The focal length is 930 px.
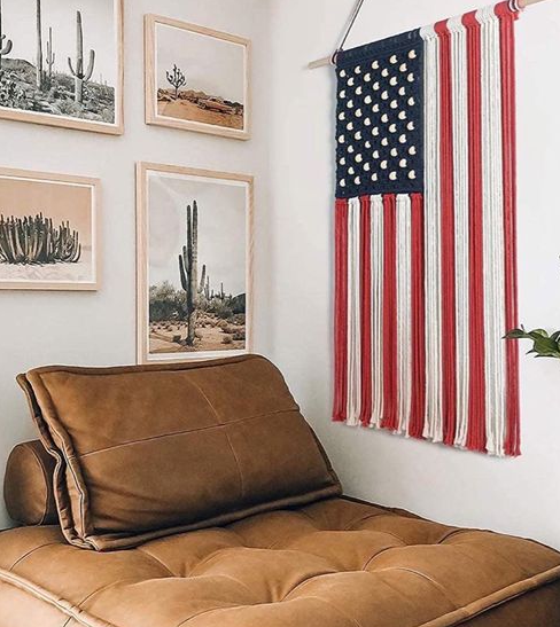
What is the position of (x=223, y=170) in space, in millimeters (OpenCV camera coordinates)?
(-172, -433, 2828)

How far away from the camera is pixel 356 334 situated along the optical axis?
269 cm

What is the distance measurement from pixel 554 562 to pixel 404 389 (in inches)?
25.9

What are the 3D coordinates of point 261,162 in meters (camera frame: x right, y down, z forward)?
(-0.06, -0.48, 2.95)

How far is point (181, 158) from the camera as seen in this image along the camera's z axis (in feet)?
8.89

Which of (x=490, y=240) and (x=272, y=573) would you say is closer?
(x=272, y=573)

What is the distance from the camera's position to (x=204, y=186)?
9.08ft

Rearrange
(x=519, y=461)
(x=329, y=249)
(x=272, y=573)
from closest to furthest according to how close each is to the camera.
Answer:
1. (x=272, y=573)
2. (x=519, y=461)
3. (x=329, y=249)

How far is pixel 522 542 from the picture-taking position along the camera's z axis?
2132 mm

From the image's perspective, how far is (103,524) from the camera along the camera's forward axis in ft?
6.70

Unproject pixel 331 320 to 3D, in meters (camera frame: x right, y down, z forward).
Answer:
(0.15, 0.02, 2.80)

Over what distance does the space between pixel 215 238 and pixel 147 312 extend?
34 centimetres

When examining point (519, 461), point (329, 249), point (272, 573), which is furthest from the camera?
point (329, 249)

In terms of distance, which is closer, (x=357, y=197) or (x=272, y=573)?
(x=272, y=573)

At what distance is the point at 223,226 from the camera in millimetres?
2821

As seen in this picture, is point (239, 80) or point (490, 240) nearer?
point (490, 240)

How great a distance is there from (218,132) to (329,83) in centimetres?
36

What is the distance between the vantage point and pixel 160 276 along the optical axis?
2.65 metres

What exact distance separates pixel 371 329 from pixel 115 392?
790mm

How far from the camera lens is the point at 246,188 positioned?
9.47 ft

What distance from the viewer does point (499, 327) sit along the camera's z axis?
7.67 feet

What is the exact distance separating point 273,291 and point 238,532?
0.96m

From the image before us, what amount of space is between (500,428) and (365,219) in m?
0.70
